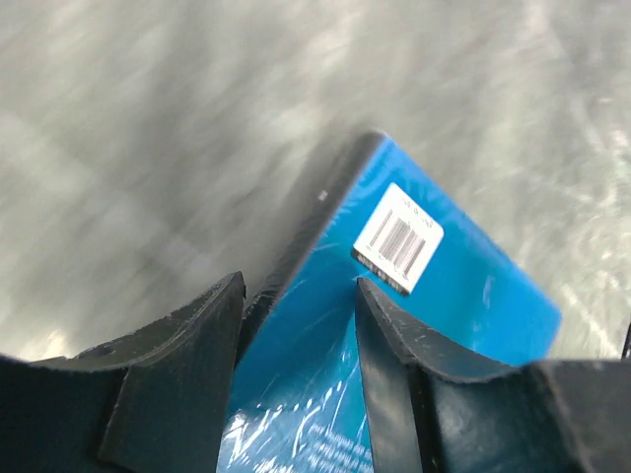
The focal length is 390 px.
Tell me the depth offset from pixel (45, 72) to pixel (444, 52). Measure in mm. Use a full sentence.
The depth offset of pixel (444, 52) relative to pixel (45, 72) is 68 mm.
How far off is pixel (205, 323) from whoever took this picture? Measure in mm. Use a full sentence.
In this image, the depth of pixel (205, 323) is roughly 97 mm.
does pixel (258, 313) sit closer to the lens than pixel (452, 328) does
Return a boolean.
True
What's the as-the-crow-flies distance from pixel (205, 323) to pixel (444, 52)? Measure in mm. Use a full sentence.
Pixel (205, 323) and pixel (444, 52) sit about 179 mm from each other.
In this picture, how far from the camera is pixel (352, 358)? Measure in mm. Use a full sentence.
The camera sees pixel (352, 358) at a depth of 162 mm.
